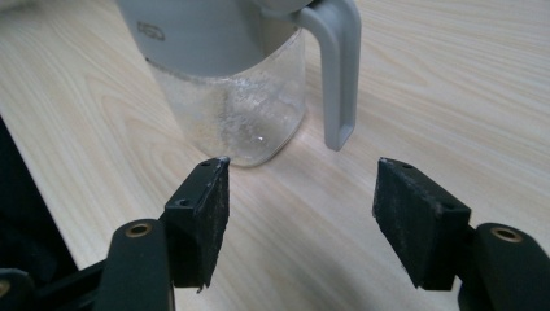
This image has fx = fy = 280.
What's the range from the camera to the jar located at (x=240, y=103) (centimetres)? 13.3
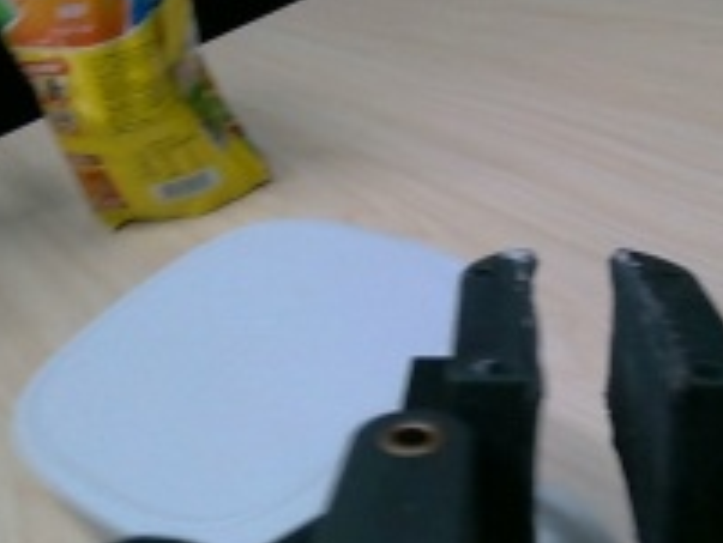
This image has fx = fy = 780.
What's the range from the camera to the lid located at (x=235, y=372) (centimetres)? 32.4
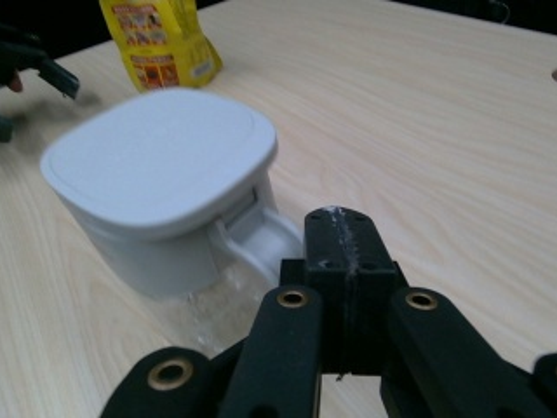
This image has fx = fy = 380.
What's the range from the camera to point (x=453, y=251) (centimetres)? 22.6
